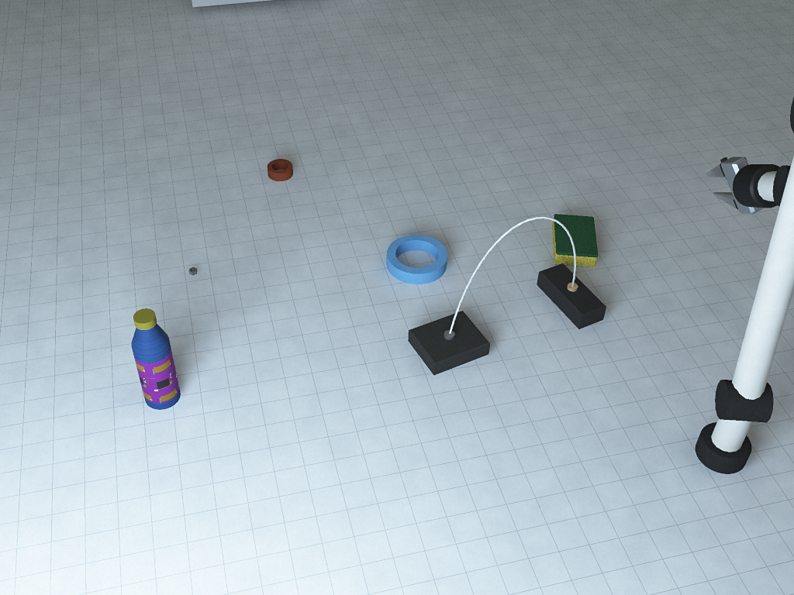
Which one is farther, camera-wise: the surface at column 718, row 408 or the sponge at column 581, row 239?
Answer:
the sponge at column 581, row 239
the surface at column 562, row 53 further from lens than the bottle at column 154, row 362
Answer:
yes
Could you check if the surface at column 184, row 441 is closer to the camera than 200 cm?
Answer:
yes
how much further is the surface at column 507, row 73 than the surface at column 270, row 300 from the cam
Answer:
approximately 58 cm
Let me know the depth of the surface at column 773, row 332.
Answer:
approximately 115 cm
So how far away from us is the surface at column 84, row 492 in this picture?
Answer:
approximately 124 cm
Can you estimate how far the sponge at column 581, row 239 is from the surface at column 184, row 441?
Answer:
approximately 78 cm
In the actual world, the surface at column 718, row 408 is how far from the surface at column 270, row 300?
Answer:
approximately 73 cm
